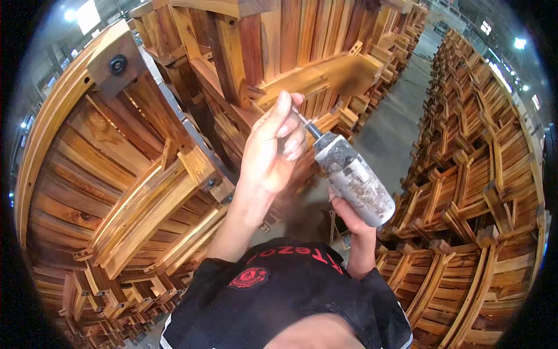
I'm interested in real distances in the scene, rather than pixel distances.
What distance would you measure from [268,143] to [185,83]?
68.5 cm

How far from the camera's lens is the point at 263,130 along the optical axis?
0.673ft

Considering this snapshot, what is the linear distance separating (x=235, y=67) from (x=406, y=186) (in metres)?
1.87

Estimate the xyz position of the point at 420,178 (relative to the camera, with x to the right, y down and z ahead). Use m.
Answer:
(1.250, 0.076, 1.281)

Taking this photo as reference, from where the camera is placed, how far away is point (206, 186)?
303 millimetres

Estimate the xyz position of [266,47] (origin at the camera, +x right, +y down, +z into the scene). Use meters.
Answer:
(-0.037, -0.256, 0.308)

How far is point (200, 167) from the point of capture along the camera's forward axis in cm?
29.8

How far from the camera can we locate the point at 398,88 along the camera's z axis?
2.21 meters

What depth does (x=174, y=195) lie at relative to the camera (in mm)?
329

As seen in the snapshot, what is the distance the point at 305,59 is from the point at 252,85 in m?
0.17

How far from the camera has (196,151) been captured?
1.022 ft

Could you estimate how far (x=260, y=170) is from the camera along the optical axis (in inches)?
8.37

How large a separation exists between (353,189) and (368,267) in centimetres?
25.5

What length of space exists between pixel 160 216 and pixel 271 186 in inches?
10.92

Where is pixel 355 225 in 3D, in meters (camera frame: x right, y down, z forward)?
(0.100, 0.077, 0.227)

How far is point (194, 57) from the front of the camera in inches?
17.83

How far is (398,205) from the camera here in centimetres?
146.4

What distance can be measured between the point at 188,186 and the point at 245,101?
0.693 feet
